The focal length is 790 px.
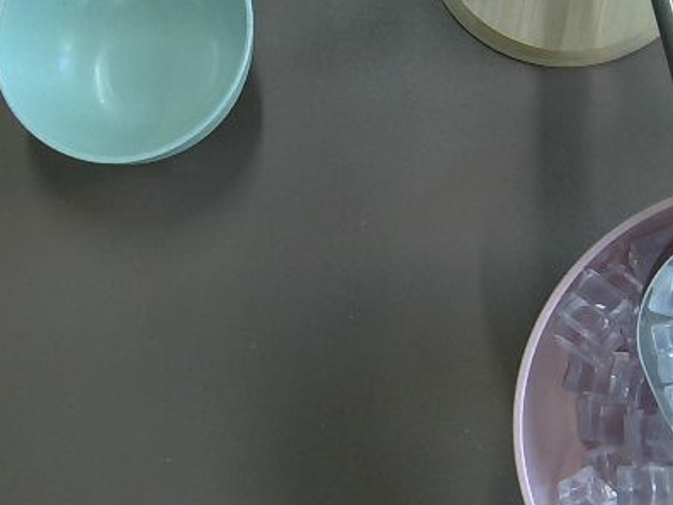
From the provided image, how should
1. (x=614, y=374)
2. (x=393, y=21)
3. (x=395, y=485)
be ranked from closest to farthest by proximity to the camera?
(x=614, y=374), (x=395, y=485), (x=393, y=21)

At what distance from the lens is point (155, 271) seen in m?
0.43

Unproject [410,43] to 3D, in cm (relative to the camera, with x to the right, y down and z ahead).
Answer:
(4.0, -11.4, 43.1)

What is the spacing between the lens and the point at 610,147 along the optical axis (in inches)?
16.28

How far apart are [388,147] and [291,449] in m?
0.17

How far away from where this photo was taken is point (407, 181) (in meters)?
0.42

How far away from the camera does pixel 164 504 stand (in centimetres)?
41.8

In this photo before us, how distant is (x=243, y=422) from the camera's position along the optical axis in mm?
419

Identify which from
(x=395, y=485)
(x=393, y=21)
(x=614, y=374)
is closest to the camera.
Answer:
(x=614, y=374)

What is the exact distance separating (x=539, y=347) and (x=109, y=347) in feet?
0.77

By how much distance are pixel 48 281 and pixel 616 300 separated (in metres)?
0.30

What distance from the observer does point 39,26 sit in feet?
1.35

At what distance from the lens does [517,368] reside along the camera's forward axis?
1.332 feet

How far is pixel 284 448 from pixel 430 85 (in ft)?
0.69

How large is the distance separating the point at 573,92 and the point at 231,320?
0.22 metres

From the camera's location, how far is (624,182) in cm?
41.1

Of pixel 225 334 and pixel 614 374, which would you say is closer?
pixel 614 374

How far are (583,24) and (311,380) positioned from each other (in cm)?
23.3

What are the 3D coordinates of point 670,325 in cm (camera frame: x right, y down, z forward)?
(13.4, 2.9, 31.8)

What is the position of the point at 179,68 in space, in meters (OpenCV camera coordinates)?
(-0.087, -0.101, 0.433)

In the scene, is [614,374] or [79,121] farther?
[79,121]

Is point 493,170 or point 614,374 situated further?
point 493,170

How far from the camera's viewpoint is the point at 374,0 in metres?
0.44
